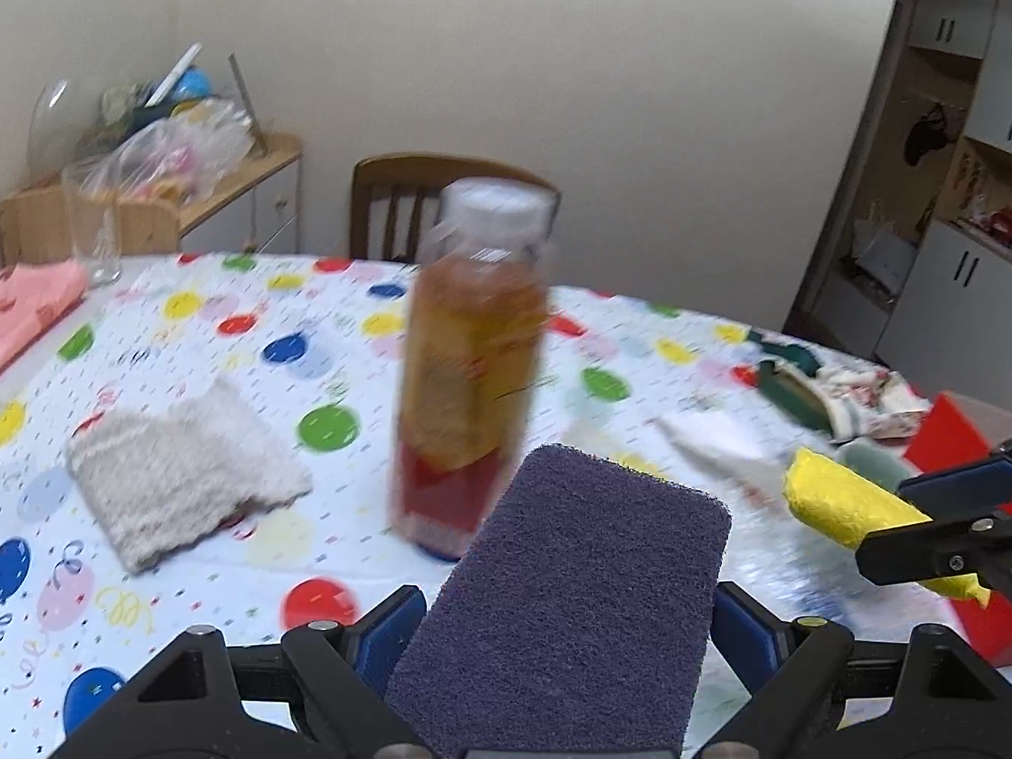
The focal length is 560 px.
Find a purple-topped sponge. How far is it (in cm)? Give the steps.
Location: (566, 634)
Edges: (445, 582), (699, 668)
Apparent size = √((699 − 445)² + (668 − 582)²) = 268 px
Physical size ≈ 6.1 cm
Depth = focal length × physical size ÷ apparent size = 560 × 6.1 ÷ 268 = 12.7 cm
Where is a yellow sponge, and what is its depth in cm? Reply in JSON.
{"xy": [827, 496], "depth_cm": 16.4}
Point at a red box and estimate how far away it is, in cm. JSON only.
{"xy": [960, 429], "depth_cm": 35.0}
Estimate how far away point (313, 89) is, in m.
0.85
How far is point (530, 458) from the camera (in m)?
0.16
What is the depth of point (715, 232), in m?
1.21
